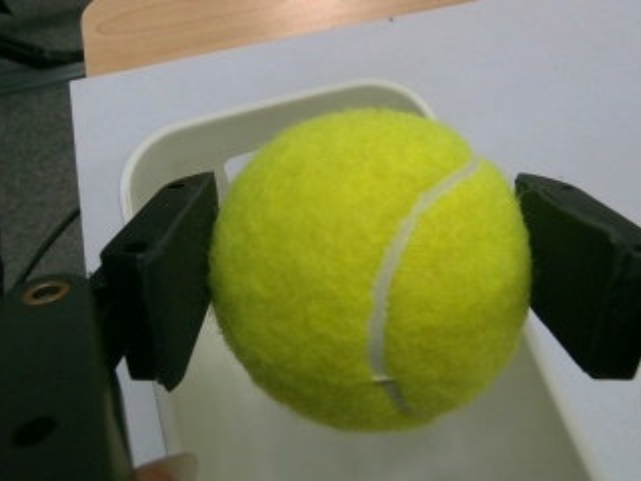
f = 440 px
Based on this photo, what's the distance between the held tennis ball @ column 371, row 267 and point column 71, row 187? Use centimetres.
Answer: About 116.8 cm.
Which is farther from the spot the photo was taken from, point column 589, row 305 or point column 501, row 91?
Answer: It would be point column 501, row 91.
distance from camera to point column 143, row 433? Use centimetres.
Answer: 19.9 cm, roughly.
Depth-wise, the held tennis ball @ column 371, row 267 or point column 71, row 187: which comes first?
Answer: The held tennis ball @ column 371, row 267, it seems.
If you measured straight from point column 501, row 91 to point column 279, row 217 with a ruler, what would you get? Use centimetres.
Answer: Estimated: 24.3 cm.
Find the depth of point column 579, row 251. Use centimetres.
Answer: Approximately 7.9 cm.
